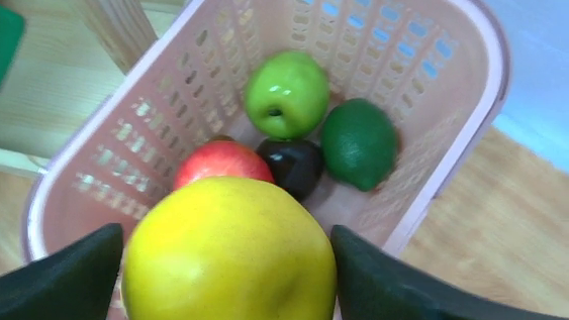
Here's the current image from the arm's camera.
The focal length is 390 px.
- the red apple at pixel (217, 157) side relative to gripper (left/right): left
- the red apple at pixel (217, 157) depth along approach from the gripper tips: 4.7 in
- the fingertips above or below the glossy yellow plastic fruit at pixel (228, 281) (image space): above
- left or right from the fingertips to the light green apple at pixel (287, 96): right
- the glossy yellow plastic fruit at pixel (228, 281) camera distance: 4.1 in
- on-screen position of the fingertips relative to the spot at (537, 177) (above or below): below
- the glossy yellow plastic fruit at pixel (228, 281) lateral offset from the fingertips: 0.1 in to the right
